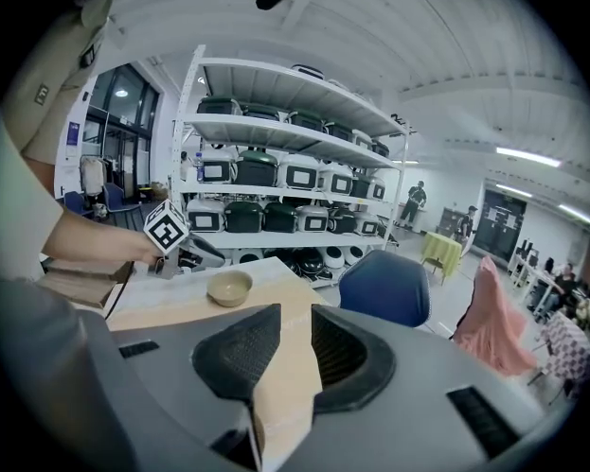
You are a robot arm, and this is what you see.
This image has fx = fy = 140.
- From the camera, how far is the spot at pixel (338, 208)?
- ~1.486 m
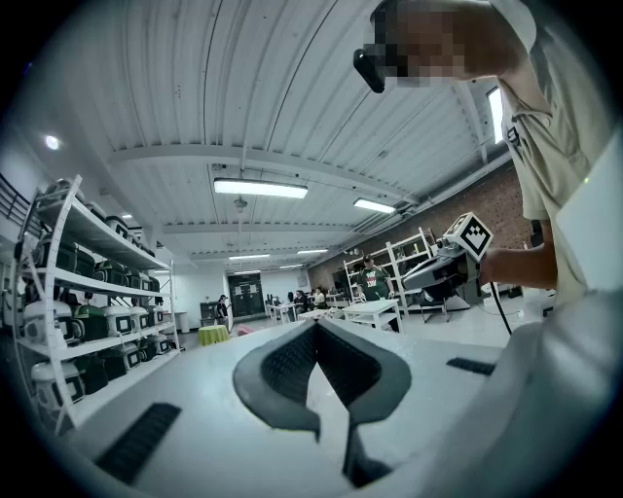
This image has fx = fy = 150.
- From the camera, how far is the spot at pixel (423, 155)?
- ~1.949 m
